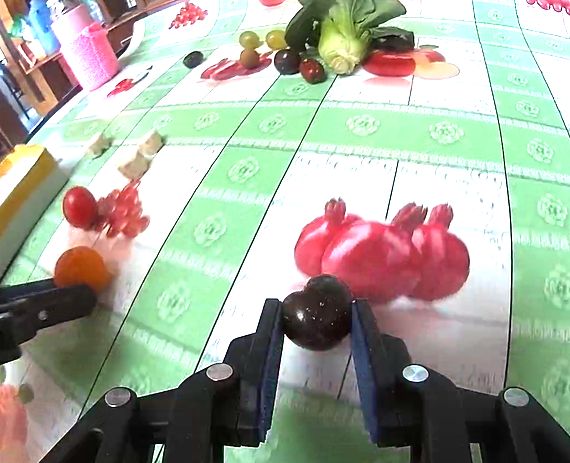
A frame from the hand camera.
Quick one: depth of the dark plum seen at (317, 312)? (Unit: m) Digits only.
0.113
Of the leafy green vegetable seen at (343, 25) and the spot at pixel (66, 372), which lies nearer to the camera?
spot at pixel (66, 372)
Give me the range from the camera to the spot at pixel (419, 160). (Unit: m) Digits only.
0.189
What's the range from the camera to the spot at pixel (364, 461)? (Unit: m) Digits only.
0.105
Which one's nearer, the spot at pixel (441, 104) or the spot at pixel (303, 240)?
spot at pixel (303, 240)
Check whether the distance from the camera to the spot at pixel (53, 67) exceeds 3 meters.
no
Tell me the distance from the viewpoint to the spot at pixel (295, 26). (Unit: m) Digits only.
0.271
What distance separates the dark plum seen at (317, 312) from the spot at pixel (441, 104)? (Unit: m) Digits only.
0.190
